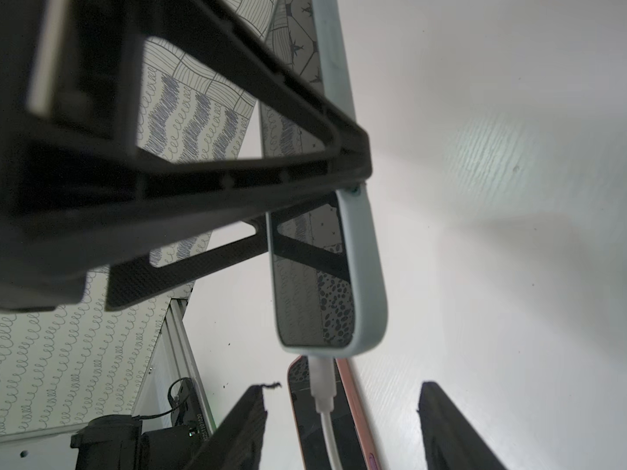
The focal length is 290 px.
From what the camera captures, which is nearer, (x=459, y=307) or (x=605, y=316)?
(x=605, y=316)

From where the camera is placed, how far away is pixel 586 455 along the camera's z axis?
124 mm

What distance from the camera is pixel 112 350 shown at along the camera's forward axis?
63.7 cm

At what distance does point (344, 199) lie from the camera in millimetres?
95

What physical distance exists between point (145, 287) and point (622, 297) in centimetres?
21.7

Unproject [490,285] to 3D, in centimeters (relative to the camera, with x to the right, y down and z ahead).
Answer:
(11.0, 2.9, 17.2)

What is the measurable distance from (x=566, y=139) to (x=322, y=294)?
0.168 meters

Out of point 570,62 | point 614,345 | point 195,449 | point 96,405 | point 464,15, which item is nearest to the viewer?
point 614,345

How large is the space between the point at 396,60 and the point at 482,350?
250mm

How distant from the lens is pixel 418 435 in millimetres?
186

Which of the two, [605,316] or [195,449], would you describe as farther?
[195,449]

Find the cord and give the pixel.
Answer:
(332,436)

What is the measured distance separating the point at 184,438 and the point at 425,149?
449 millimetres

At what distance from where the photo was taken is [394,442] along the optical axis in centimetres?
19.8

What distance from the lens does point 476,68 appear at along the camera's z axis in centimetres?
21.1

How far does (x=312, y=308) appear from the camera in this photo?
110 millimetres

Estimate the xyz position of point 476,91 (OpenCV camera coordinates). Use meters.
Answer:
(0.122, -0.099, 0.206)

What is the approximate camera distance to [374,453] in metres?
0.205
